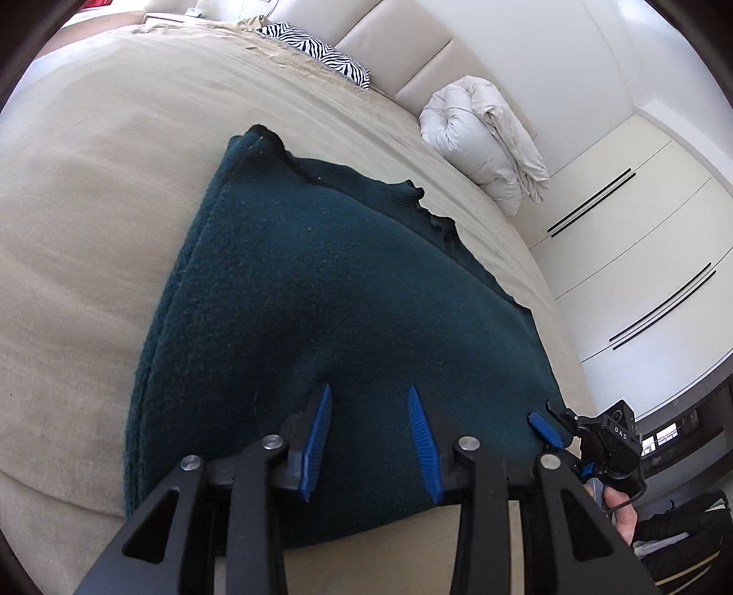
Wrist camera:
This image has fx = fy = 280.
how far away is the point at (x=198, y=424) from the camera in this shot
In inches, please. 3.0
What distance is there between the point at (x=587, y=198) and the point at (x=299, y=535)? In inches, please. 99.5
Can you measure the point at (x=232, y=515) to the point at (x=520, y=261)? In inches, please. 36.5
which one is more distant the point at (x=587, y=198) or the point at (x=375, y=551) point at (x=587, y=198)
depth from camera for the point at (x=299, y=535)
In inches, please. 3.0
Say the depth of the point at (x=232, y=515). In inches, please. 1.8
